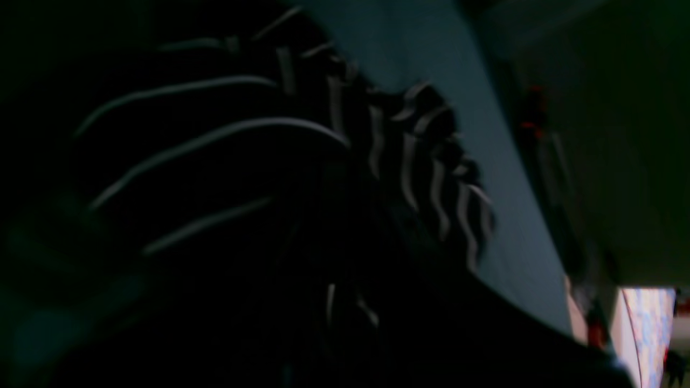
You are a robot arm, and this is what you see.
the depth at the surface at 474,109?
331 millimetres

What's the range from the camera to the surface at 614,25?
371 millimetres

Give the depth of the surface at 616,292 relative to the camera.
597 millimetres

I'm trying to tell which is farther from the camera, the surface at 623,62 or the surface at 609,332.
the surface at 609,332

